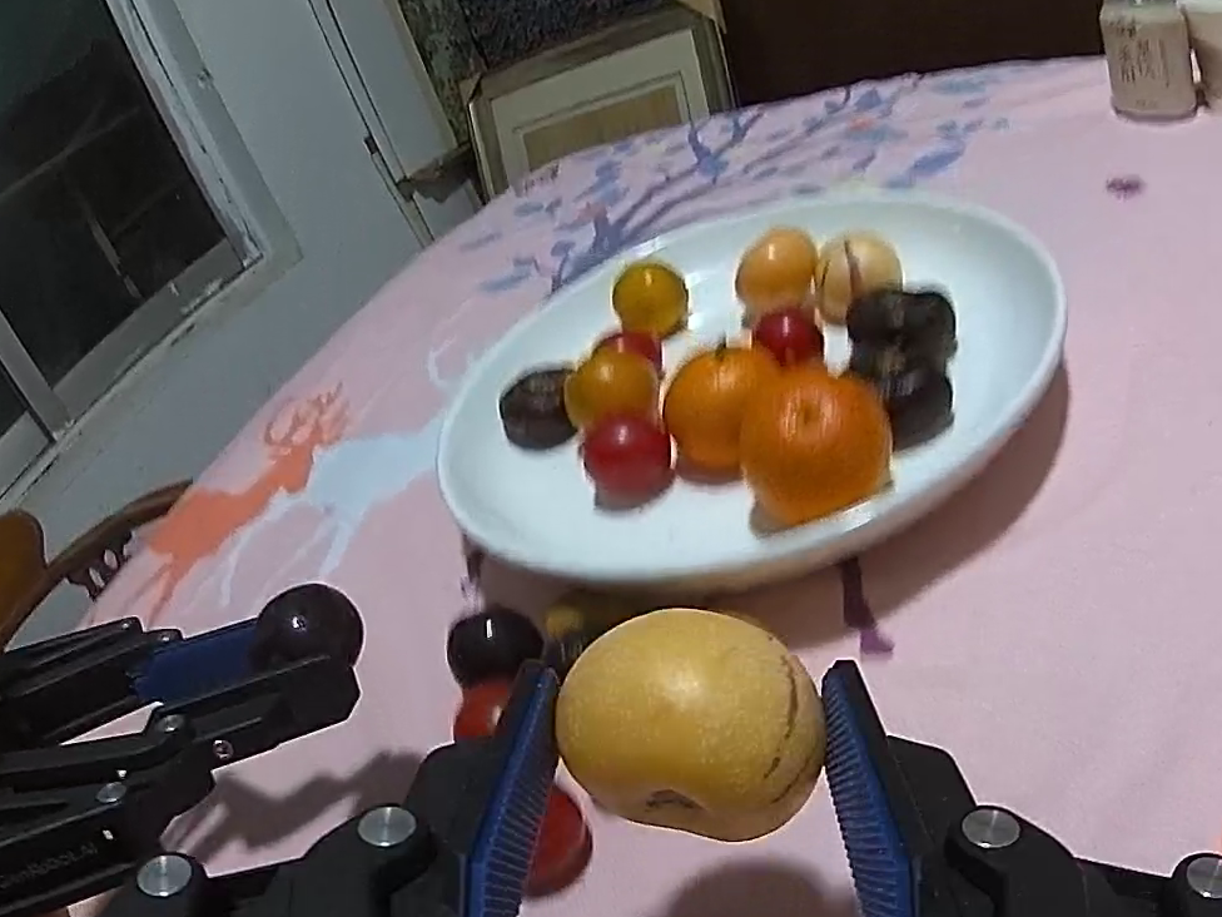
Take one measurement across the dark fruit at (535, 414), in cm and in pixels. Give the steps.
True span: about 3.6 cm
Edges: (532, 369), (539, 449)
Apparent span = sqrt((539 - 532)^2 + (449 - 369)^2) = 80 px
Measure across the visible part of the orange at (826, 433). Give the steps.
True span: about 4.6 cm
Edges: (742, 466), (885, 411)
Apparent span = sqrt((885 - 742)^2 + (466 - 411)^2) = 153 px
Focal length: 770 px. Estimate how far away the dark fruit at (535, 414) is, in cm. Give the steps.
Depth = focal length * true span / apparent span = 770 * 3.6 / 80 = 34.6 cm
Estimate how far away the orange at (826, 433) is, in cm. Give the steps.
Depth = focal length * true span / apparent span = 770 * 4.6 / 153 = 23.2 cm
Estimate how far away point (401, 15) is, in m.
1.436
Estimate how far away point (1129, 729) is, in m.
0.161
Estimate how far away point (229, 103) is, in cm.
116.9
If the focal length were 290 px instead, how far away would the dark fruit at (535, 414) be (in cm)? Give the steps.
Depth = focal length * true span / apparent span = 290 * 3.6 / 80 = 13.1 cm
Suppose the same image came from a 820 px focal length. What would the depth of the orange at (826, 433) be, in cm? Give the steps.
Depth = focal length * true span / apparent span = 820 * 4.6 / 153 = 24.7 cm
